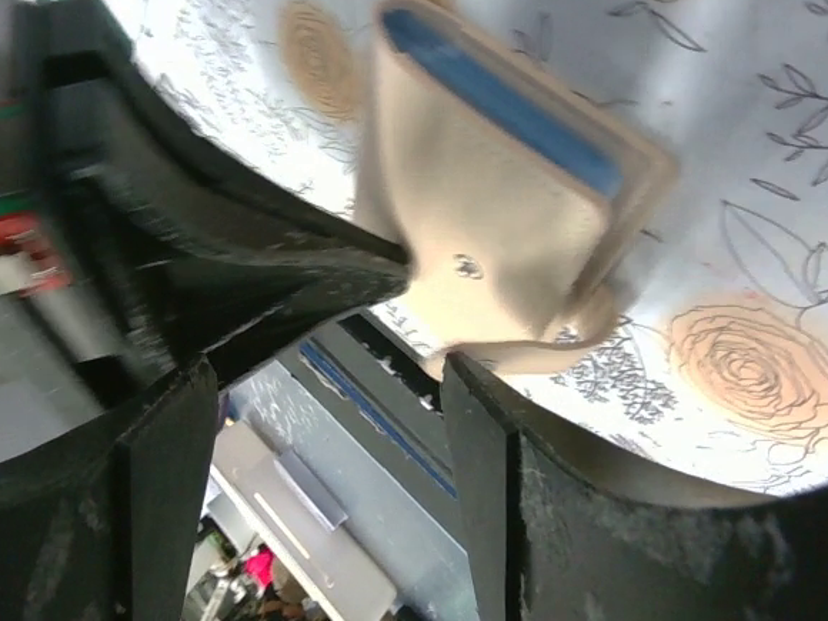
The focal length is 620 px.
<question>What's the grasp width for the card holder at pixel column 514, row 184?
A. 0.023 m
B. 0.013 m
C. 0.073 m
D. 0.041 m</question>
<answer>C. 0.073 m</answer>
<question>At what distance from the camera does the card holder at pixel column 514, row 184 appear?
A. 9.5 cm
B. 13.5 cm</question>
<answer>B. 13.5 cm</answer>
